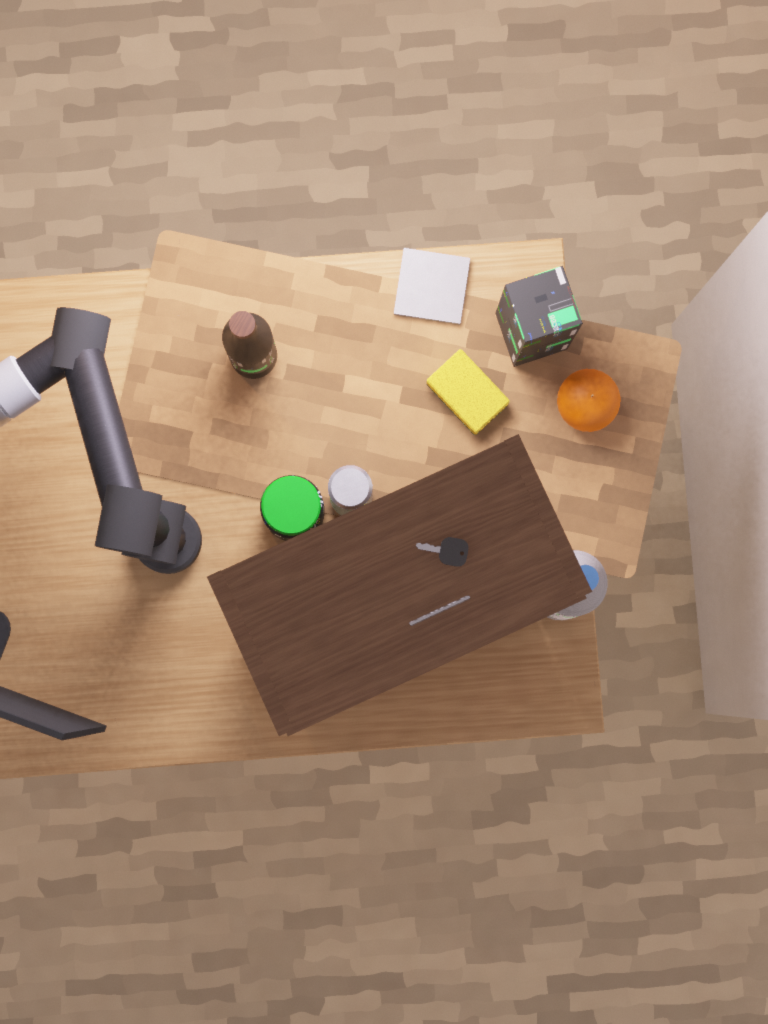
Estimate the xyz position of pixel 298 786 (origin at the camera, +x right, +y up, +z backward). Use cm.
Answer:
(-14.0, -44.8, -333.8)

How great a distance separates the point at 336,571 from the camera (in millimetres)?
1900

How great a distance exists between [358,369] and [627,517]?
0.39 metres

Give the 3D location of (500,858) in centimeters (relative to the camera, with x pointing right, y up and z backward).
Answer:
(19.0, -56.5, -333.1)

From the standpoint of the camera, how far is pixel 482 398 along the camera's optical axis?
2542 millimetres

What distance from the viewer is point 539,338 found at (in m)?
2.39

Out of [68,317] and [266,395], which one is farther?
[266,395]

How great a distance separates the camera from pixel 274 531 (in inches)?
97.69

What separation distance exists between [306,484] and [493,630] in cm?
62.1

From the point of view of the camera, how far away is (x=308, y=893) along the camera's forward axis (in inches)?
130.88

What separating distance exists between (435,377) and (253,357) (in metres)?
0.25

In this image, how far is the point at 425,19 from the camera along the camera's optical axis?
344.3 cm

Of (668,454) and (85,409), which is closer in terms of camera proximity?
(85,409)

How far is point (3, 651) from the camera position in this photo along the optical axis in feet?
8.34

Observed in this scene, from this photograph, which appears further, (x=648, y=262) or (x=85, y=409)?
(x=648, y=262)

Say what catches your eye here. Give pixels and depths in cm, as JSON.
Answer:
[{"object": "box", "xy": [538, 316], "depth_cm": 238.8}, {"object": "tile", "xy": [431, 286], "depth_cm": 257.4}]

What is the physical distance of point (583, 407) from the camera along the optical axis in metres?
2.50

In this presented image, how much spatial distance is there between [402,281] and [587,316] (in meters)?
0.89
